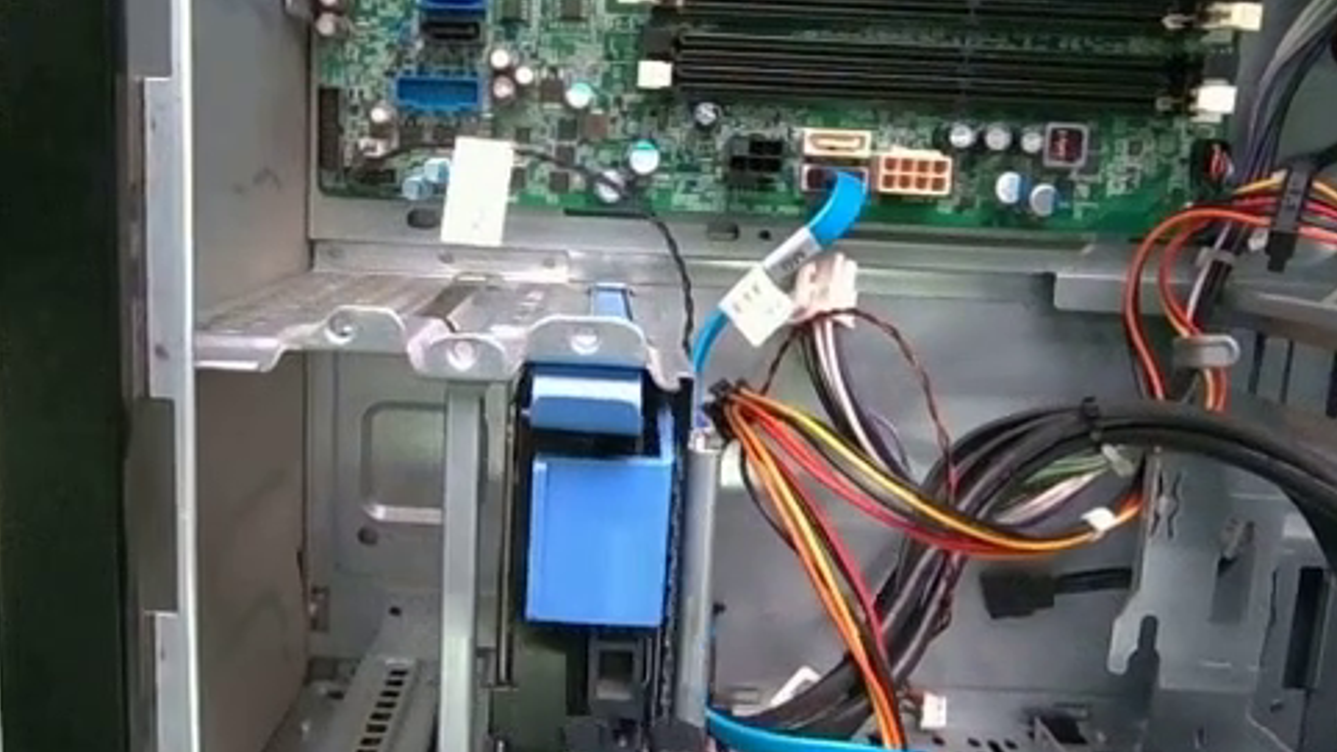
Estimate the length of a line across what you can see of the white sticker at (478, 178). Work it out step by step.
Real size: about 2.3 cm
Endpoints: (470, 243), (483, 141)
Apparent size = sqrt((483 - 470)^2 + (243 - 141)^2) = 103 px
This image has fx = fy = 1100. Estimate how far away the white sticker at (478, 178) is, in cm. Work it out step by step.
Depth = focal length * real size / apparent size = 1100 * 2.3 / 103 = 24.6 cm
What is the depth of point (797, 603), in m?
0.326
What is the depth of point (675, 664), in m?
0.180
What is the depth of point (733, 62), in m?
0.284
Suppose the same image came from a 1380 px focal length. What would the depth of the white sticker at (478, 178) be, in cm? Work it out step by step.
Depth = focal length * real size / apparent size = 1380 * 2.3 / 103 = 30.8 cm
